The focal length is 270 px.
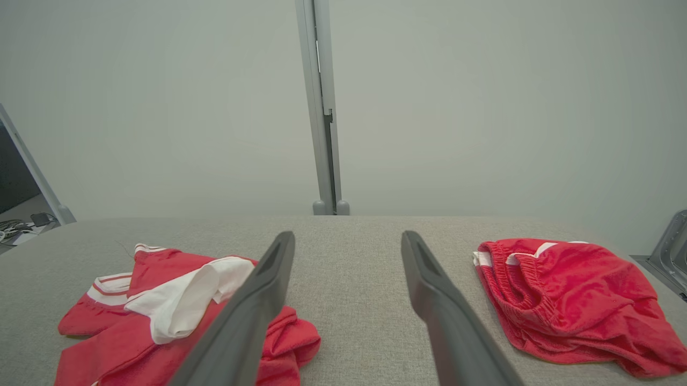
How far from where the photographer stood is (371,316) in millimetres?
271

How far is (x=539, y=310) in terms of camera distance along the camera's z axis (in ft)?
0.700

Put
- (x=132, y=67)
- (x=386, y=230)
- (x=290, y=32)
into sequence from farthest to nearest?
(x=132, y=67) > (x=290, y=32) > (x=386, y=230)

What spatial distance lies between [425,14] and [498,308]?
0.604m

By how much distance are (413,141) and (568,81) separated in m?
0.367

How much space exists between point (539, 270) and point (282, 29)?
68.8cm

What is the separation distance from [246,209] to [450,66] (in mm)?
708

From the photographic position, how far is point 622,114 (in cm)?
58.9

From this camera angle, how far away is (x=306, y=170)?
78.2cm

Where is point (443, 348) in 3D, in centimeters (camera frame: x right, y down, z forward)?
(2.6, 3.4, 6.7)

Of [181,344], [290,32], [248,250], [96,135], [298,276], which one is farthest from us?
[96,135]

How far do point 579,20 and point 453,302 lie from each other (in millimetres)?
779

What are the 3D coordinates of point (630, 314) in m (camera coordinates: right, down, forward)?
(0.244, 0.084, 0.208)

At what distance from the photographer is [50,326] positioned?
0.283m

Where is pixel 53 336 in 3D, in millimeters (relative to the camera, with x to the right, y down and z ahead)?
(-313, 132, 270)

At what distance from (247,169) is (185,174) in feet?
0.697

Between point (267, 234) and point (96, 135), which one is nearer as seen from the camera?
point (267, 234)

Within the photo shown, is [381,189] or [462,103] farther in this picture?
[381,189]

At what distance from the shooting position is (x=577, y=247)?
11.10 inches

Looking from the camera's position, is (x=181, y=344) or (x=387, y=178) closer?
(x=181, y=344)

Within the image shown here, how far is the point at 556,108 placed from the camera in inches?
23.94

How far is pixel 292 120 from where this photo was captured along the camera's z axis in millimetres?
709

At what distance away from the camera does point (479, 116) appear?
0.642 metres
